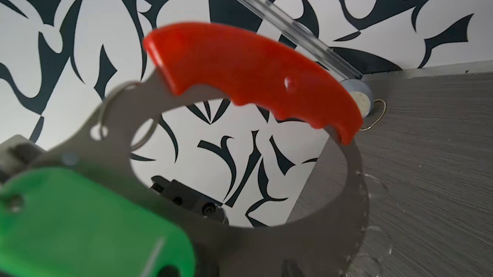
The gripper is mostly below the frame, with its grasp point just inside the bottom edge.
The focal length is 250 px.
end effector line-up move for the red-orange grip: left: 2.2 centimetres / up: 7.3 centimetres
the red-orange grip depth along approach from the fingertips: 2.6 centimetres
